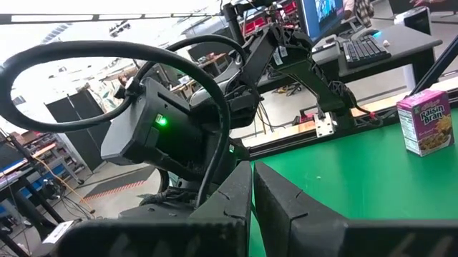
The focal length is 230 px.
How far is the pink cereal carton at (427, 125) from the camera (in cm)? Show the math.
Real span: about 12.8 cm
Edges: (420, 92), (433, 151)
Span in the image = sqrt((433 - 420)^2 + (151 - 92)^2) = 60 px
Distance = focal length * real span / span in the image = 230 * 12.8 / 60 = 49.1 cm
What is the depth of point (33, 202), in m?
2.978
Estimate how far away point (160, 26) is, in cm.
503.6
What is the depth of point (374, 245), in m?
0.036
